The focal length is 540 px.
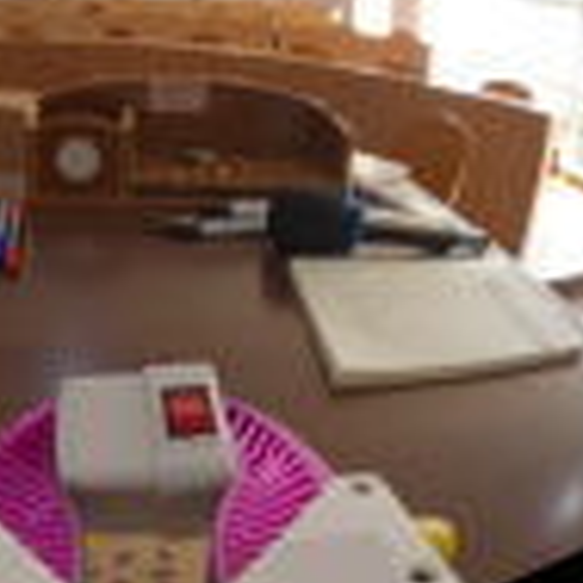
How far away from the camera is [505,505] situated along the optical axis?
0.297 meters

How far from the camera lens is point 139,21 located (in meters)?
3.609

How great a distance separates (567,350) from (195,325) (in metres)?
0.335

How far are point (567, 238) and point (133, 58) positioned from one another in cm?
293.7

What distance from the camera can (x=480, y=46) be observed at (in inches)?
206.83

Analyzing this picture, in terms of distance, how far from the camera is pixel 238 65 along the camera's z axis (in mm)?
2723

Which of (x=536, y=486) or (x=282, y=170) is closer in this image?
(x=536, y=486)

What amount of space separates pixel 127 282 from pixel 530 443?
0.366m

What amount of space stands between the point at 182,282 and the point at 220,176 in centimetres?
22.2

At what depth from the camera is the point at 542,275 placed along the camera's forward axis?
104.79 inches

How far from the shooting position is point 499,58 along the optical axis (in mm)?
5065

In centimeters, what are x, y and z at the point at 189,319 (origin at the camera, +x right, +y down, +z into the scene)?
(-8.2, 2.3, 43.7)

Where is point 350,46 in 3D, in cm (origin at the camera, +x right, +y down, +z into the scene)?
(49.8, -171.8, 364.0)

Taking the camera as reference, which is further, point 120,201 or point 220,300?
point 120,201

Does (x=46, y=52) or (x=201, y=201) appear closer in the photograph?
(x=201, y=201)

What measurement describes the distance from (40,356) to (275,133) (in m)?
0.484

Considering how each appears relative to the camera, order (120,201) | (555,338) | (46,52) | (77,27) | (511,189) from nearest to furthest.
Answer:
1. (555,338)
2. (120,201)
3. (511,189)
4. (46,52)
5. (77,27)

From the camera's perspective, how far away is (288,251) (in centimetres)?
55.9

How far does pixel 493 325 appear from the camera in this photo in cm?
46.6

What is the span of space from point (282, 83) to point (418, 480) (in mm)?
2640

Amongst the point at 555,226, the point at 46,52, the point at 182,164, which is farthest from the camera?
the point at 555,226

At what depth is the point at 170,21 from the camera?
11.818 ft

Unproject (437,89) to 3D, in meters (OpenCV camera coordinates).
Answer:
(0.740, -0.910, 2.414)
